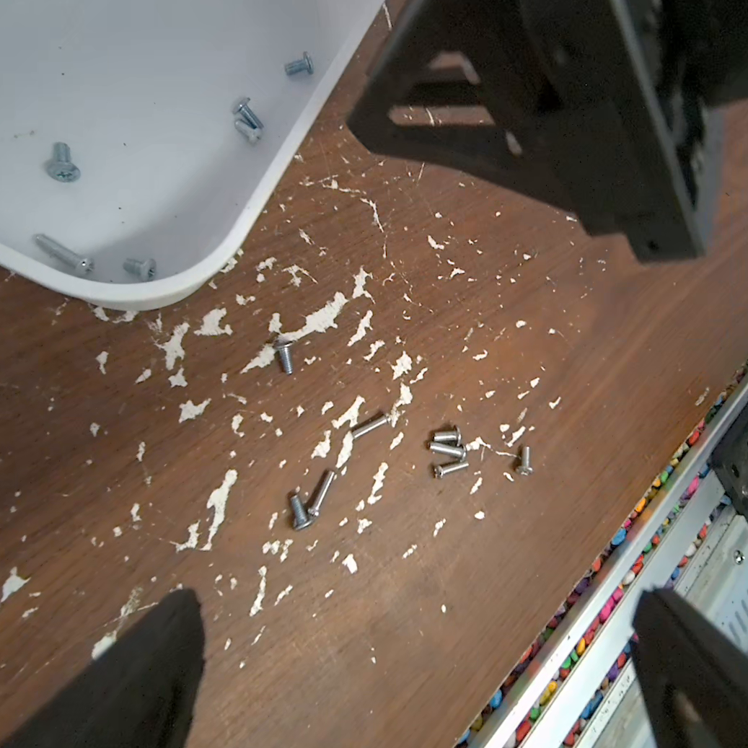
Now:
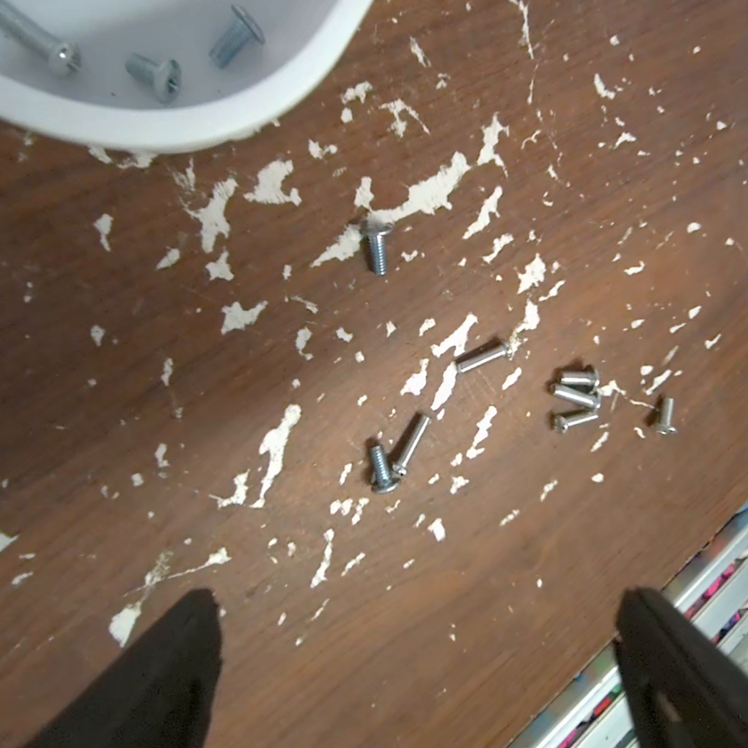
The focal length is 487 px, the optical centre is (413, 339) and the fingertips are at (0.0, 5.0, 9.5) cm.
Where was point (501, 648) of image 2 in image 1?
[418, 670]
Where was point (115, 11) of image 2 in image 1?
[114, 237]
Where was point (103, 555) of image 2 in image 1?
[90, 592]
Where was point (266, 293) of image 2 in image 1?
[210, 393]
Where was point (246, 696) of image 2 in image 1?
[201, 714]
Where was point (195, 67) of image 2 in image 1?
[164, 261]
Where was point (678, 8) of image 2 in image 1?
[480, 191]
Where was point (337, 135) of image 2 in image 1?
[255, 290]
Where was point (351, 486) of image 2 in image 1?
[278, 530]
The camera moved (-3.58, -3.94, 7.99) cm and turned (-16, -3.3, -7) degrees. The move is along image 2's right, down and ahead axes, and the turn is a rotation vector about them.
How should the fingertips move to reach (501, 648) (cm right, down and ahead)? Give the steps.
In image 1: (418, 670)
Lens distortion: small
Without the rotation = (418, 670) rotated by (16, 3.3, 7) degrees = (416, 499)
Parallax in y = 499 - 648 = -149 px
Pixels from centre = 499 - 339 = 160 px
Depth = (focal length * move down - pixels from centre * move ahead) / parallax = (487 * (-3.94) - 160 * 7.99) / (-149) = (-1918.78 - 1278.4) / (-149) = -3197.18 / (-149) = 21.5 cm
Right of the camera ~ 3.9 cm
Down from the camera ~ 12.8 cm
From the fingertips = (right, down, depth) - fingertips = (3.9, 12.8, 21.5) - (0.0, 5.0, 9.5) = (3.9, 7.8, 12.0) cm
Between the fingers? no
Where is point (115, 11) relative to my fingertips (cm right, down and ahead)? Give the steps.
In image 1: (114, 237)
Lens distortion: small, but non-square pixels can throw off triangulation
Depth by eye ~ 13.2 cm
Right of the camera ~ -8.1 cm
Down from the camera ~ -8.4 cm
From the fingertips = (right, down, depth) - fingertips = (-8.1, -8.4, 13.2) - (0.0, 5.0, 9.5) = (-8.1, -13.4, 3.7) cm
Between the fingers? no
